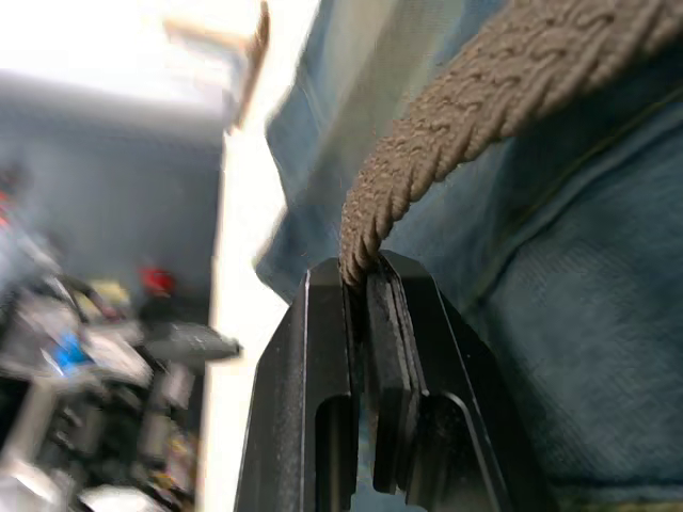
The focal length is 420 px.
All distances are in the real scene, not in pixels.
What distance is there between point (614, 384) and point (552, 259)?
0.025 metres

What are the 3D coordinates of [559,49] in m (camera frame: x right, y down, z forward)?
(0.030, -0.028, 0.056)

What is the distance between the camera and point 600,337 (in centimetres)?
6.9

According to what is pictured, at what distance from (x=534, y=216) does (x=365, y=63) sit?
0.439 ft

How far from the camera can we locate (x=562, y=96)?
56mm

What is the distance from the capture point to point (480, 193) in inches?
3.94

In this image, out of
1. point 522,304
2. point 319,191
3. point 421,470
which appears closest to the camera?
point 421,470

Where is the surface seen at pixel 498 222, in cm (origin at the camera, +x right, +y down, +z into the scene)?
(3.5, -0.7, 9.3)

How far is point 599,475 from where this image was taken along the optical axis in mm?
66

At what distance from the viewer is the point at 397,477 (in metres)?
0.065

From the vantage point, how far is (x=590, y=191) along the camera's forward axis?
75 mm

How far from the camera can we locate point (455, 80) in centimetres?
6.7

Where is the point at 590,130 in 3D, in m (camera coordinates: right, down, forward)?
(0.045, -0.022, 0.074)

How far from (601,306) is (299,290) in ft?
0.170

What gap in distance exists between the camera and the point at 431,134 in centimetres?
6.7

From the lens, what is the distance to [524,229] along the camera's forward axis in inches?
3.38

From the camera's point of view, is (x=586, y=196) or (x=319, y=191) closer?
(x=586, y=196)

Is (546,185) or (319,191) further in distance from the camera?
(319,191)

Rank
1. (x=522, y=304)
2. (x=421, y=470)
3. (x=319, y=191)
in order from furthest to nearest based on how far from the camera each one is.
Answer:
(x=319, y=191) > (x=522, y=304) > (x=421, y=470)

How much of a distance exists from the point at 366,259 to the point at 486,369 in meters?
0.027

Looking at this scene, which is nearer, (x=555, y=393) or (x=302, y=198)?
(x=555, y=393)
